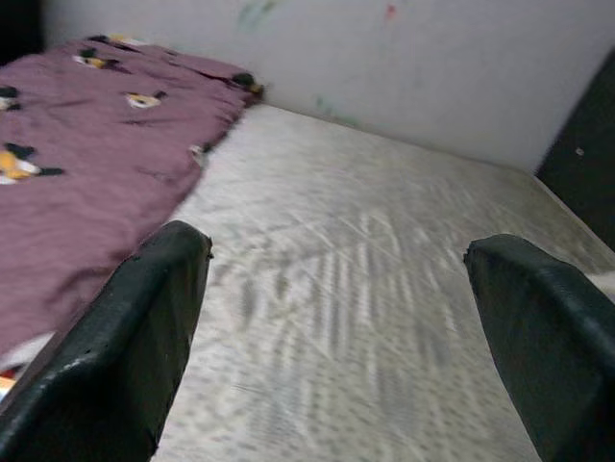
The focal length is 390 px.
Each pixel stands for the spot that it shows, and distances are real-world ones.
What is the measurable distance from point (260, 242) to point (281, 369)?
10.54 inches

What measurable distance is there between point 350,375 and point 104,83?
40.40 inches

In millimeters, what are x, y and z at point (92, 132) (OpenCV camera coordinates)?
(-468, -210, 855)

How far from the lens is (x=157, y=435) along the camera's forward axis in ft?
0.24

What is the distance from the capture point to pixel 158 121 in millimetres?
965

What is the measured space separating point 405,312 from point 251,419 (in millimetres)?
317

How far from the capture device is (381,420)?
0.47 m

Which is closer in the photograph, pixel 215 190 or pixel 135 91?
pixel 215 190

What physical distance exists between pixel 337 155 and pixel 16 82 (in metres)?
0.84

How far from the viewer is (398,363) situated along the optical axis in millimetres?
550

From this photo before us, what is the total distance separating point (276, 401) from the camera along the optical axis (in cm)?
45.8

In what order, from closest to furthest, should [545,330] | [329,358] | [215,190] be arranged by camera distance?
[545,330], [329,358], [215,190]

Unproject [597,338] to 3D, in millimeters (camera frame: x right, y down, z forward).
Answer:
(45, 17, 60)

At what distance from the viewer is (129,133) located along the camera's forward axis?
88.4 centimetres

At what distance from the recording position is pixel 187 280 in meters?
0.08

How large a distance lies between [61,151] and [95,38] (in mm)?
726

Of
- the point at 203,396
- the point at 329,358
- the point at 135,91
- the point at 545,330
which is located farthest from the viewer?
the point at 135,91

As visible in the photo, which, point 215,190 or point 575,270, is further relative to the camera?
point 215,190

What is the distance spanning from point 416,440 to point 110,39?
1.43 m

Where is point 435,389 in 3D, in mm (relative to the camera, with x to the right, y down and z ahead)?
(175, 218, 529)

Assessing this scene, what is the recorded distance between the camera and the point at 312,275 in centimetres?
66.7

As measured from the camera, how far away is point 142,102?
40.67 inches
